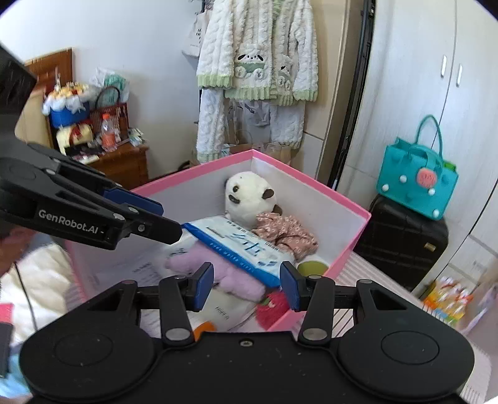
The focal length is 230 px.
Operator: Because of the black suitcase seen at (405, 249), which side of the frame is the safe lane, right or left?
Robot: Left.
Operator: In a left-to-right mirrored copy of this picture, which half holds the part of the black suitcase seen at (405, 249): left or right?
Robot: Left.
